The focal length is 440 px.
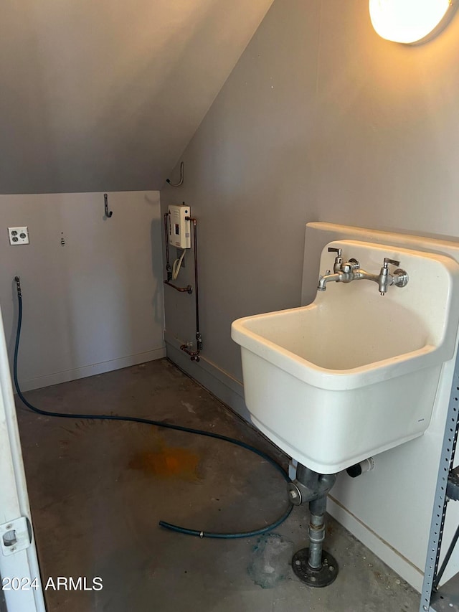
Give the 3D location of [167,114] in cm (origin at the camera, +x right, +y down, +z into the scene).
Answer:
(-32, -99, 226)

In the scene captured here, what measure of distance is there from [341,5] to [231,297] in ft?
4.52

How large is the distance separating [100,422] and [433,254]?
1948 mm

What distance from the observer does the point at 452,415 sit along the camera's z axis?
0.95m

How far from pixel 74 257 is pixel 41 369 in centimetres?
75

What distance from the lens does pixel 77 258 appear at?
9.11 feet

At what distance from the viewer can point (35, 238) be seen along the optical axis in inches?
103

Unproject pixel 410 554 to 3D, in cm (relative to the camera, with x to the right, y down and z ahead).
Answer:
(61, 84, 148)

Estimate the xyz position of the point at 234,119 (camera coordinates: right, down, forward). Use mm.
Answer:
(22, -898, 2109)

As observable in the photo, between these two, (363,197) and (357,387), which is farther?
(363,197)

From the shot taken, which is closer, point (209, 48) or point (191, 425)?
point (209, 48)

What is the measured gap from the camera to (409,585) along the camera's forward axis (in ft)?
4.91

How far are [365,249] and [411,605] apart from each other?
1.17 m

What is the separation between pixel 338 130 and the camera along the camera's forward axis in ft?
5.21

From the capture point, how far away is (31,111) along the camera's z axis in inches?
77.5

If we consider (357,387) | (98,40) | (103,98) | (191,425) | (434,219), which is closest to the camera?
(357,387)

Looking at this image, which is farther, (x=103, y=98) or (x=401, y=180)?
(x=103, y=98)

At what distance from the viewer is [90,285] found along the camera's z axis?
2.86 meters

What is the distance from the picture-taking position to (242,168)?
83.4 inches

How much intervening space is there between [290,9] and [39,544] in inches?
89.8

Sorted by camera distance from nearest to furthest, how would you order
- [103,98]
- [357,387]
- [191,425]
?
1. [357,387]
2. [103,98]
3. [191,425]

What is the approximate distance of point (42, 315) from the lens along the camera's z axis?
273 centimetres

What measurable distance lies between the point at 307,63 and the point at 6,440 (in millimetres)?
1660
